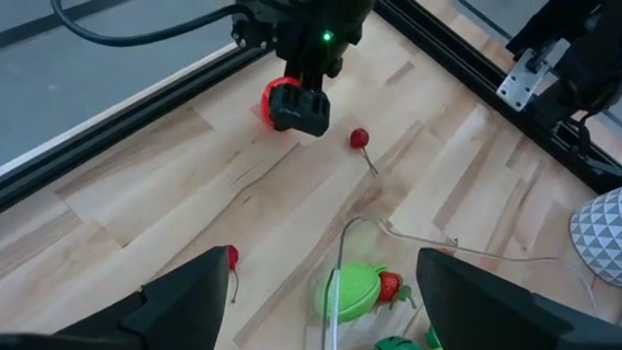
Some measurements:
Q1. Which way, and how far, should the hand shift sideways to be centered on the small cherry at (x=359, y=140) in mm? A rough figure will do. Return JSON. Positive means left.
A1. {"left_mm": -74}

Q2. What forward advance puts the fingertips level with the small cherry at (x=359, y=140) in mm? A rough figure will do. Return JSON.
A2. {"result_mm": 357}

